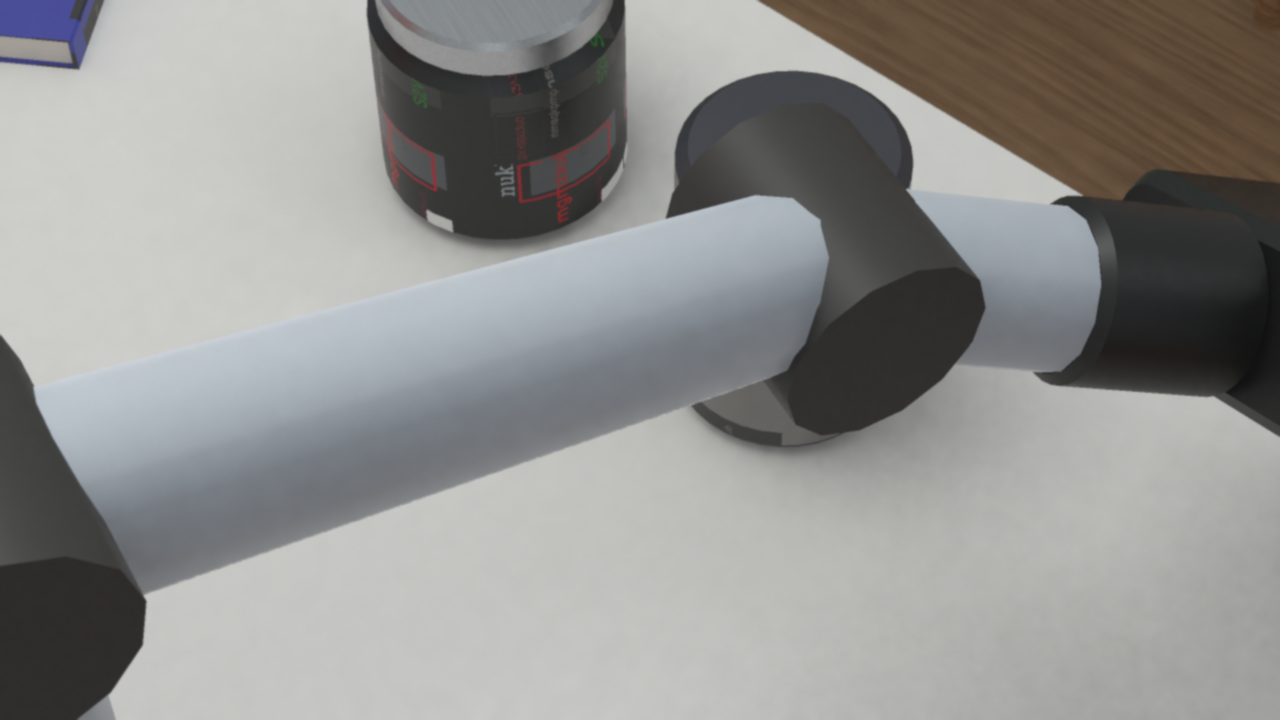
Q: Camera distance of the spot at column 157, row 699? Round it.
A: approximately 85 cm
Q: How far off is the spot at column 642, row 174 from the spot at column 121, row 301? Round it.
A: approximately 19 cm
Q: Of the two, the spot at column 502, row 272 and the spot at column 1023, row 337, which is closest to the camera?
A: the spot at column 502, row 272
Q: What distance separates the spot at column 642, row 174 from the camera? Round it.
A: approximately 98 cm
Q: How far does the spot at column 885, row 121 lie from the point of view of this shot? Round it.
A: approximately 85 cm
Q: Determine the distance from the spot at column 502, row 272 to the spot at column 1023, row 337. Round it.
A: approximately 16 cm
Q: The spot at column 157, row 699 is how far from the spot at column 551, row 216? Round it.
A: approximately 22 cm
